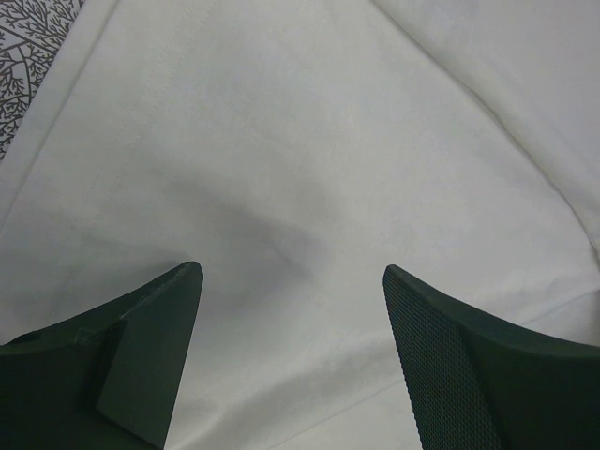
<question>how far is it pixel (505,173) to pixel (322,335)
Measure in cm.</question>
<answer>14.9 cm.</answer>
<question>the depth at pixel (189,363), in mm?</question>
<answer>174 mm.</answer>
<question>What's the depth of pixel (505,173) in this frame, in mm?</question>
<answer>225 mm.</answer>
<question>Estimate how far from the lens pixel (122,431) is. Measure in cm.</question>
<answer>8.4 cm.</answer>
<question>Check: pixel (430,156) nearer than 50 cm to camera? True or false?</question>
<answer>True.</answer>
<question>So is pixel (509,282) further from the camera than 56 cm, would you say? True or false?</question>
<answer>False.</answer>
